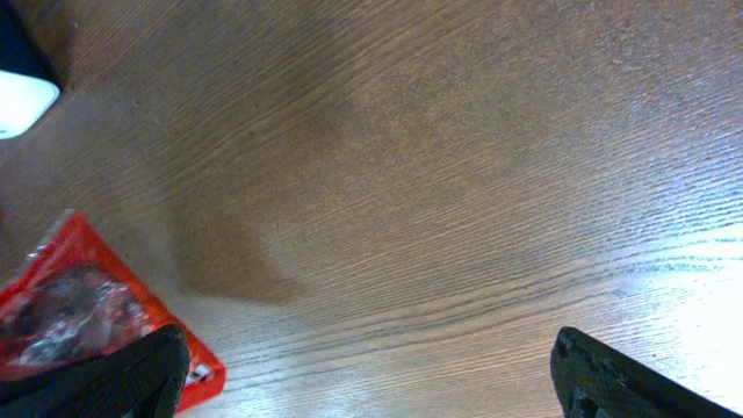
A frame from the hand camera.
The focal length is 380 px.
<question>can u tell if the red plastic packet is left or right of gripper</question>
<answer>Left</answer>
<question>Tell me how much farther the gripper must advance to line up with the red plastic packet. Roughly is fine.</question>
<answer>Roughly 0.12 meters</answer>
